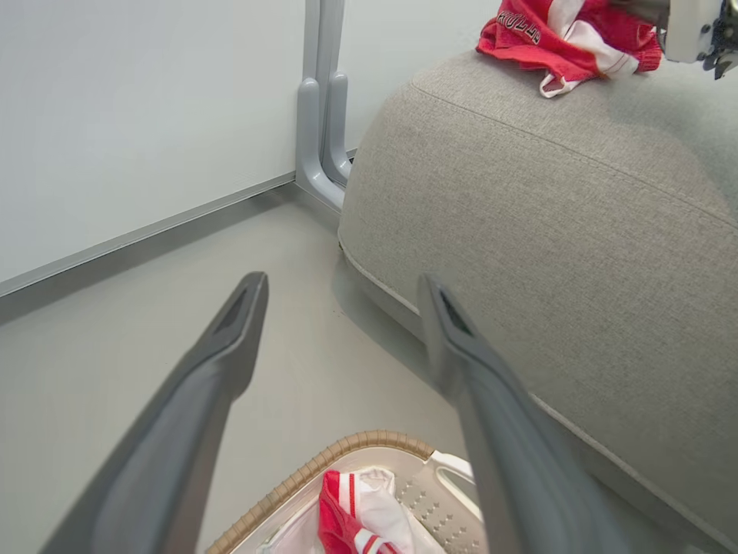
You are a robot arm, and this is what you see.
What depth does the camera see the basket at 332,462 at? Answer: The depth is 29.1 centimeters.
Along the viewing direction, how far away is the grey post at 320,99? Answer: Its depth is about 65.9 centimeters.
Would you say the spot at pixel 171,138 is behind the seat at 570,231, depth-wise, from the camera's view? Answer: yes
